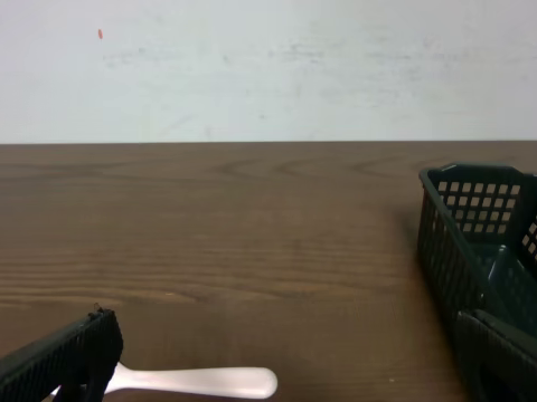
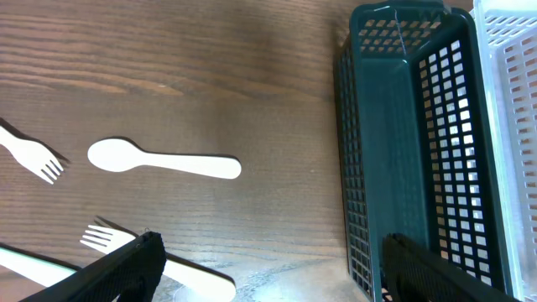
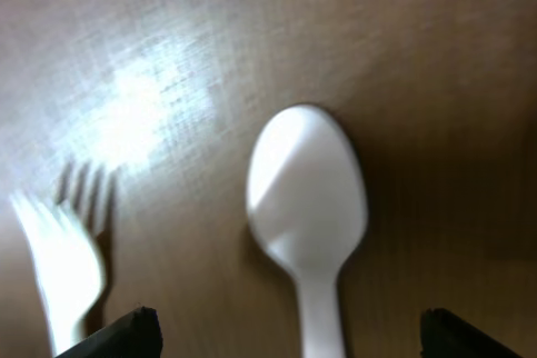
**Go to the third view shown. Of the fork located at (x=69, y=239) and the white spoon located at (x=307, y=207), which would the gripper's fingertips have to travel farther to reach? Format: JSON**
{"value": "fork"}

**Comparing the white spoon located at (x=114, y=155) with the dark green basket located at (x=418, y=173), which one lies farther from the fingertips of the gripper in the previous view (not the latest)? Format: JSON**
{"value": "dark green basket"}

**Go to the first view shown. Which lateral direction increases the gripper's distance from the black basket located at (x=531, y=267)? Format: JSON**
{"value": "left"}

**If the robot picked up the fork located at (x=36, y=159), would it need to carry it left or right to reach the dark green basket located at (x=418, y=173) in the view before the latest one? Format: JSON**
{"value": "right"}

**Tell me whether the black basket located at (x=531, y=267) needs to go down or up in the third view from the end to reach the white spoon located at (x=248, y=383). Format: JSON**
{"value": "down"}

